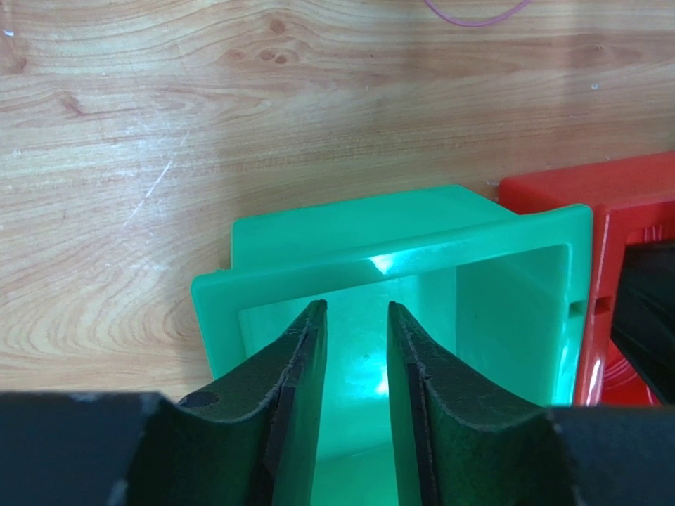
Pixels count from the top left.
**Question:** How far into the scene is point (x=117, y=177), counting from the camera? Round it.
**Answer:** 0.18 m

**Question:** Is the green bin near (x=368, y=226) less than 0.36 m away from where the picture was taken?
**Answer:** yep

